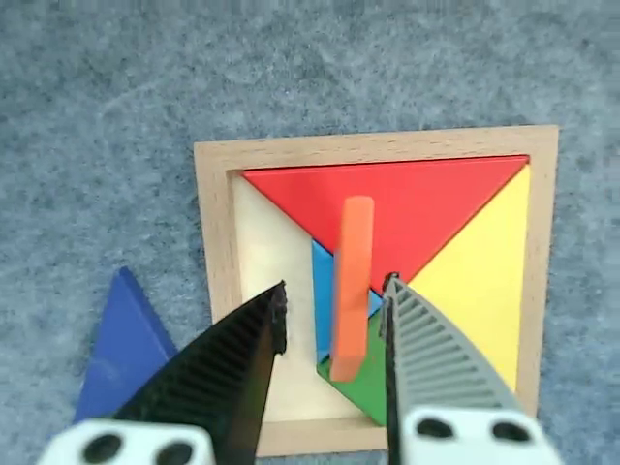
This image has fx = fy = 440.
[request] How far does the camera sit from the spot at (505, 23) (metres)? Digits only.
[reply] 0.146
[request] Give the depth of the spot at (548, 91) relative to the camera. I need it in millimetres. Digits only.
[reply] 151
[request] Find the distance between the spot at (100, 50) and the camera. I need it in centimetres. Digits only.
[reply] 14.5
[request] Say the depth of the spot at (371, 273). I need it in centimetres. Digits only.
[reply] 15.4
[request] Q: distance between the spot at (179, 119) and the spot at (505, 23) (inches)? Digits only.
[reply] 4.5
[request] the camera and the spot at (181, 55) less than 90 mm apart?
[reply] no
